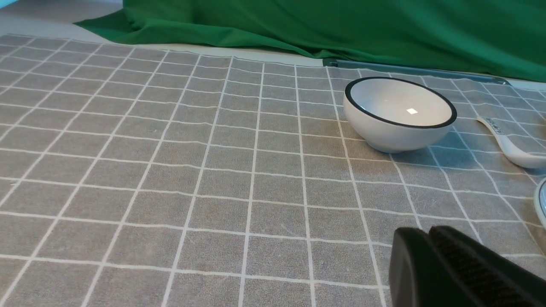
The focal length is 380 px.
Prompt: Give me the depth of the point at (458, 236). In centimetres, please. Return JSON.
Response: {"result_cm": 10.4}

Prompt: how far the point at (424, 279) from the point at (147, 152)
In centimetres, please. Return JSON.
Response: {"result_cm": 32.1}

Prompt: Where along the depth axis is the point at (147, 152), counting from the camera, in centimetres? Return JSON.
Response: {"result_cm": 36.9}

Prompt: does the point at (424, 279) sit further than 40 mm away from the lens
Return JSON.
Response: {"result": true}

